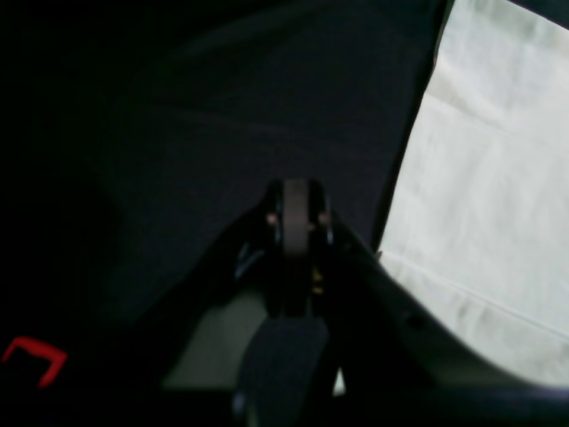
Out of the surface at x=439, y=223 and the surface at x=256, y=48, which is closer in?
The surface at x=439, y=223.

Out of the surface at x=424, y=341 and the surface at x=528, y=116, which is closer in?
The surface at x=424, y=341.

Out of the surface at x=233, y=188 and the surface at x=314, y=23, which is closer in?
The surface at x=233, y=188.

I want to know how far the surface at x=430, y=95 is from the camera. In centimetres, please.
25.3 centimetres.

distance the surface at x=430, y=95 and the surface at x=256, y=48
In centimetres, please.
14.4 centimetres.

